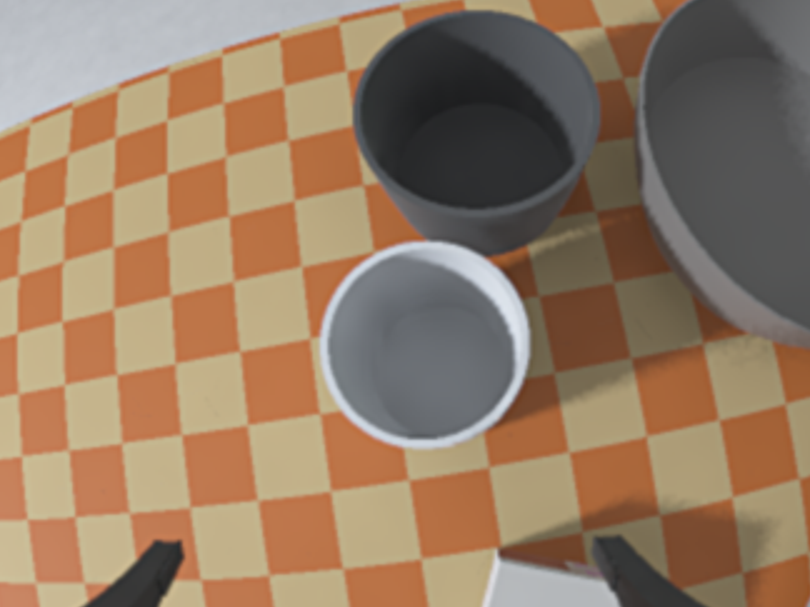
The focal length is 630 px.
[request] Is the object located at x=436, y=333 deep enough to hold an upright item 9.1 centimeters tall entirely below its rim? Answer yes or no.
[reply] no
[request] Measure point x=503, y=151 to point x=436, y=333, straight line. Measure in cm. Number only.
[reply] 7.8
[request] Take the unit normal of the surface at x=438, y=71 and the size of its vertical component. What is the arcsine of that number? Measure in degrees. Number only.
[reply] 6
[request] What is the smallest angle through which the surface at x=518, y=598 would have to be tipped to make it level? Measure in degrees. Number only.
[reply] 0
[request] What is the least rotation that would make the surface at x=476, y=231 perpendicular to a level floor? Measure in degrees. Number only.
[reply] 5
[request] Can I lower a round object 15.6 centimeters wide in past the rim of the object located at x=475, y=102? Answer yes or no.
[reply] no
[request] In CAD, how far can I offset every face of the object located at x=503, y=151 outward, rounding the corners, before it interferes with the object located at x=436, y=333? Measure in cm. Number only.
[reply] 1.0
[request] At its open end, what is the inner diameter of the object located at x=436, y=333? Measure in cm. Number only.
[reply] 5.3
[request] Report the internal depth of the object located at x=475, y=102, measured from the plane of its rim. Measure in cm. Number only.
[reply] 5.1
